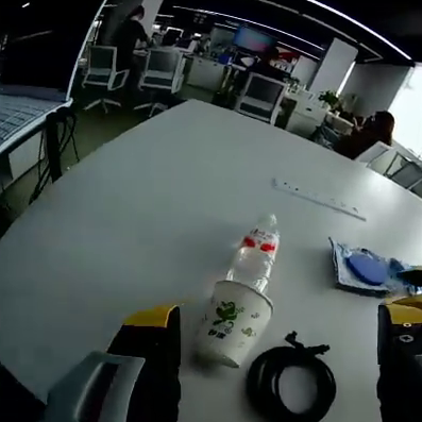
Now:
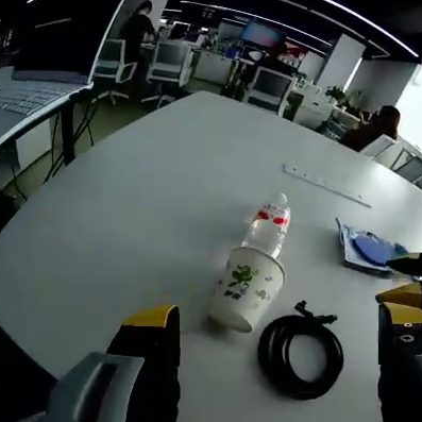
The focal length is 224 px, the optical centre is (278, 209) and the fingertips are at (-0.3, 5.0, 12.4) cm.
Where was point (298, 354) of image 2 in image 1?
[289, 386]
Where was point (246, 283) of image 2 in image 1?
[230, 321]
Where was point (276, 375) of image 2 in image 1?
[266, 408]
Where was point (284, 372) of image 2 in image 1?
[274, 404]
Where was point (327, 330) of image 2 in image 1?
[319, 360]
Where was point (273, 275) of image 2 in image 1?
[260, 311]
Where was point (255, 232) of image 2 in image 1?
[242, 259]
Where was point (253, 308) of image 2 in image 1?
[239, 346]
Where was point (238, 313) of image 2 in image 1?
[223, 352]
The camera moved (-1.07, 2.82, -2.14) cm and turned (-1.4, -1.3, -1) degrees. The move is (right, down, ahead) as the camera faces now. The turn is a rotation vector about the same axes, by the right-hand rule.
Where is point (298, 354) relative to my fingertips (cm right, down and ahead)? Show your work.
Match in image 1: (289, 386)
Lens distortion: too large to triangulate
Depth by eye ≈ 22.9 cm
Right of the camera ≈ 2.4 cm
Down from the camera ≈ 17.5 cm
From the fingertips = (right, down, depth) - fingertips = (2.4, 17.5, 22.9) - (-0.3, 5.0, 12.4) = (2.7, 12.5, 10.5) cm
Between the fingers? no
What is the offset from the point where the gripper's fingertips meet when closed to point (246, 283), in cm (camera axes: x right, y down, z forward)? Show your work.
Match in image 1: (230, 321)
Lens distortion: too large to triangulate
Depth by eye ≈ 22.0 cm
Right of the camera ≈ -3.4 cm
Down from the camera ≈ 7.6 cm
From the fingertips = (right, down, depth) - fingertips = (-3.4, 7.6, 22.0) - (-0.3, 5.0, 12.4) = (-3.1, 2.6, 9.6) cm
Between the fingers? no
